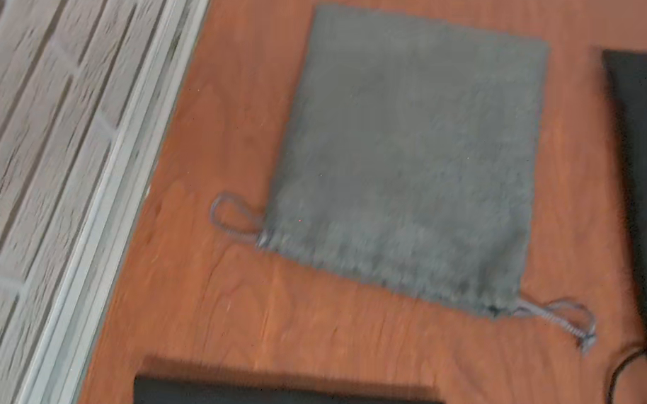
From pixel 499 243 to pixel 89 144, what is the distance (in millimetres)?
342

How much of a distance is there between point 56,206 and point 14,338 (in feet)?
0.314

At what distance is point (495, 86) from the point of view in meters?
0.421

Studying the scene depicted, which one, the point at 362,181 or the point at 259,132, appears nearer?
the point at 362,181

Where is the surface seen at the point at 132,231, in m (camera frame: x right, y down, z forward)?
(-0.162, 0.022, 0.389)

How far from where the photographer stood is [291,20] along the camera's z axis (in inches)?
18.10

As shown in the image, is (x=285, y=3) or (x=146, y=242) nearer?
(x=146, y=242)

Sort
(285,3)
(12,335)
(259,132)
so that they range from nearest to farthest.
(12,335)
(259,132)
(285,3)

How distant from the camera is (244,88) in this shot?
1.420 ft

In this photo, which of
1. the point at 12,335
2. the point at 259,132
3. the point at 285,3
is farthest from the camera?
the point at 285,3

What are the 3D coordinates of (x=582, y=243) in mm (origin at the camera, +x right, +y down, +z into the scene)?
(194, 28, 384)

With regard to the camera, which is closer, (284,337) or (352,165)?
(284,337)

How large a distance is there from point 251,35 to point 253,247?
0.201 m

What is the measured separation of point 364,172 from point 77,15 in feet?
0.823

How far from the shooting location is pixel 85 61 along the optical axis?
0.362 meters

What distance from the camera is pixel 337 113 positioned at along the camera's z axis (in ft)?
1.348

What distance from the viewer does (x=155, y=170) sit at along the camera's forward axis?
0.407m

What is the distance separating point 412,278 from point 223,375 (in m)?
0.153

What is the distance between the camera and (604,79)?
1.430 ft

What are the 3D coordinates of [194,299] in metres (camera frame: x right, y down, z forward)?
(-0.102, 0.070, 0.370)

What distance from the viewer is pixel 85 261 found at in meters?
0.387

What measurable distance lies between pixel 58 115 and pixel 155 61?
13.6 centimetres

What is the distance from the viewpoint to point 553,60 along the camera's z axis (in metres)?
0.442
